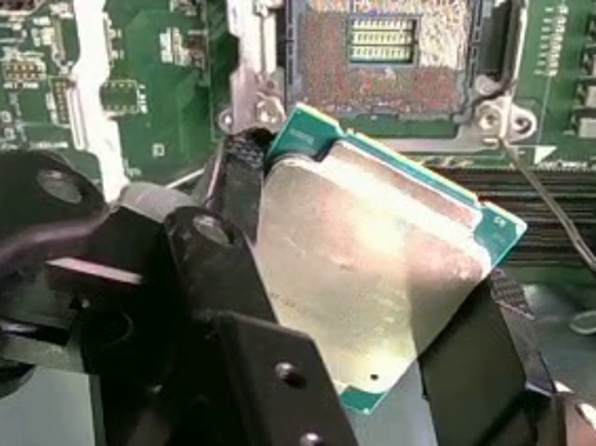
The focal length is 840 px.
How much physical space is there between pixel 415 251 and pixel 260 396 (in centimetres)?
6.6

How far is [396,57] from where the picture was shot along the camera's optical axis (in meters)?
0.261

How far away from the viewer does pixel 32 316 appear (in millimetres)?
109

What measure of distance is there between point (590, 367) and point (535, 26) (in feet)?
0.367

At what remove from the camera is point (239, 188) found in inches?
5.28

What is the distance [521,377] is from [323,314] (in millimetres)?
38

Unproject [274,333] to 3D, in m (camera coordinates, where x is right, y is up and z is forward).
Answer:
(-0.003, -0.013, 0.095)

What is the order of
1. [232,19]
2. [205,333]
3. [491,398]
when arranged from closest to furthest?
[205,333]
[491,398]
[232,19]

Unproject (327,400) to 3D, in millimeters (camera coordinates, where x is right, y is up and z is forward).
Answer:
(3, -19, 88)

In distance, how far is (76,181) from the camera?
11.2 cm

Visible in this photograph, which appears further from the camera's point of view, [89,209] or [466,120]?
[466,120]

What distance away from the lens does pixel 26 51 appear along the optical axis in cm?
26.7

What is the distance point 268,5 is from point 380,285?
13.1cm

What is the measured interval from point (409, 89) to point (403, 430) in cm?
10.6

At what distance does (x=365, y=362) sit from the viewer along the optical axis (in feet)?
0.508

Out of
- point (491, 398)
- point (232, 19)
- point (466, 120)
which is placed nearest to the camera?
point (491, 398)

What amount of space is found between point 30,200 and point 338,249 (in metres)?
0.057

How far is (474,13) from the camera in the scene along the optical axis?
0.254 m

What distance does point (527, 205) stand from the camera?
286mm

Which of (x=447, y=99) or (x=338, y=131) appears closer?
(x=338, y=131)

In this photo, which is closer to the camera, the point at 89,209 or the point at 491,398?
the point at 89,209

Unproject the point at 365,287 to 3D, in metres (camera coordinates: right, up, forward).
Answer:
(0.012, -0.011, 0.147)

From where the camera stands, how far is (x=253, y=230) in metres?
0.129
